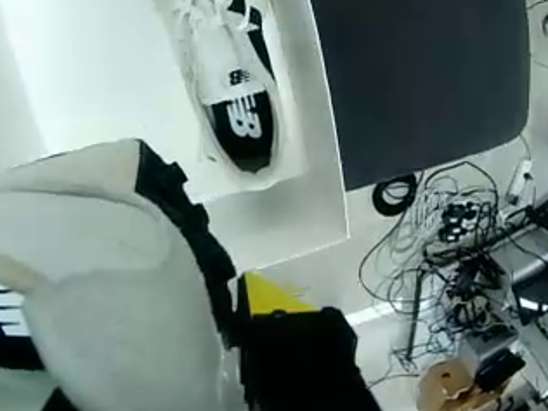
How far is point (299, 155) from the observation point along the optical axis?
42.5cm

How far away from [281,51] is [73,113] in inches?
9.61

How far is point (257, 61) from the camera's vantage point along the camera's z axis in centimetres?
28.2

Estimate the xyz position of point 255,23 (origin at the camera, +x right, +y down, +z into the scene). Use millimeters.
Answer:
(-12, -161, 298)

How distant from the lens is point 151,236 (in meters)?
0.088

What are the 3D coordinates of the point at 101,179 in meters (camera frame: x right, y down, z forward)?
(-0.054, -0.007, 0.107)

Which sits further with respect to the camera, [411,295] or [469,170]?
[411,295]

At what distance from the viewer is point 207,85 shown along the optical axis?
0.271m

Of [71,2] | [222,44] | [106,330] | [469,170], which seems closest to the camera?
[106,330]

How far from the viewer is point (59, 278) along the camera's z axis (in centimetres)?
6.7

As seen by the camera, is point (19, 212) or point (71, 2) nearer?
point (19, 212)

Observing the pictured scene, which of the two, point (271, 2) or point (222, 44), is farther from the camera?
point (271, 2)

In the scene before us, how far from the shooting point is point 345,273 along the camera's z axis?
1551 millimetres

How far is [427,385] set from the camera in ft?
6.934

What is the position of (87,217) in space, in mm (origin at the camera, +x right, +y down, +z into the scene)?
(-45, 4, 81)

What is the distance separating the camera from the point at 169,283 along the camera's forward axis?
0.083 meters

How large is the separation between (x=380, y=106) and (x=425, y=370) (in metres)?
2.206

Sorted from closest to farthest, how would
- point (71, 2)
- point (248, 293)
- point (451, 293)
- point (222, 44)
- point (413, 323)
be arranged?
point (248, 293) < point (222, 44) < point (71, 2) < point (451, 293) < point (413, 323)

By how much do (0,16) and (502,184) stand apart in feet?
6.114

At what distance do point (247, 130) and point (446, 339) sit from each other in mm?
1921

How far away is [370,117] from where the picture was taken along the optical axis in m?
0.425

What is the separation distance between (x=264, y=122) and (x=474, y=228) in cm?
152.7

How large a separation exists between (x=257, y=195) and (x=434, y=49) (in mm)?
287
